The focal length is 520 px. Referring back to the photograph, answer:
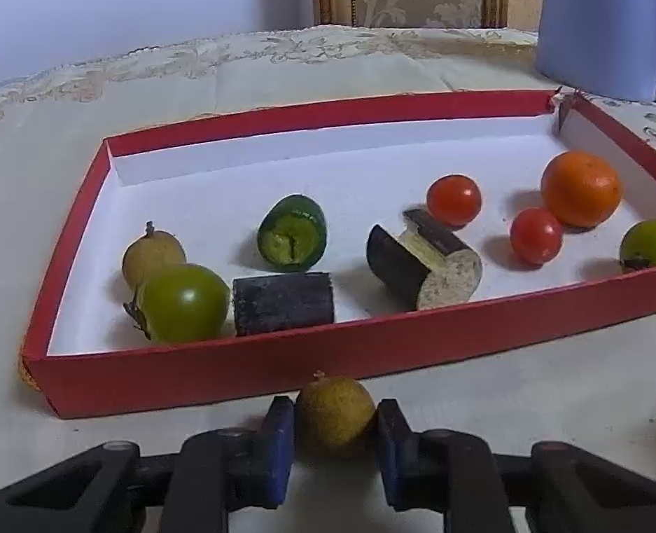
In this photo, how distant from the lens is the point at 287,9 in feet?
3.024

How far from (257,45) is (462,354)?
1.744 feet

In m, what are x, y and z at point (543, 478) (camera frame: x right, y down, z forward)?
(0.039, 0.038, 0.083)

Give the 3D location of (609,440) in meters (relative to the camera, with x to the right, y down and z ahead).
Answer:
(0.098, 0.060, 0.157)

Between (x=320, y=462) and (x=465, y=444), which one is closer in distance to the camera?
(x=465, y=444)

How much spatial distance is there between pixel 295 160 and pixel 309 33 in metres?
0.389

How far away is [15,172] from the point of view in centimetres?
36.0

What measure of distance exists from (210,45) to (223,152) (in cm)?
37.2

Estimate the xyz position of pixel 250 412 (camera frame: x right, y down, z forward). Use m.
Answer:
(-0.027, 0.051, 0.176)

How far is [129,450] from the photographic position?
0.093m

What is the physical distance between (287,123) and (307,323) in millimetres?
184

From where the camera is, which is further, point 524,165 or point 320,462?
point 524,165

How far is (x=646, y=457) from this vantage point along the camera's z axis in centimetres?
14.9

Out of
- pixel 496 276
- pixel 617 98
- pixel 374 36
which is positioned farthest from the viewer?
pixel 374 36

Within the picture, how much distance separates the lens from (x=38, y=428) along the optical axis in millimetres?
171

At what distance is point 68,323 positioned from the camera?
0.658ft

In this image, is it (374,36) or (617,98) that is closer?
(617,98)

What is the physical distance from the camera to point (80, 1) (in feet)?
2.564

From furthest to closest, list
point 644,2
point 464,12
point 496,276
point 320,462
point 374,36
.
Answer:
point 464,12 → point 374,36 → point 644,2 → point 496,276 → point 320,462

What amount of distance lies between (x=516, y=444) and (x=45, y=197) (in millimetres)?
321

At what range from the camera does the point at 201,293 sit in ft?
0.611

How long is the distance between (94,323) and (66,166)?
0.201 m

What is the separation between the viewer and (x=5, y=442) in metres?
0.165
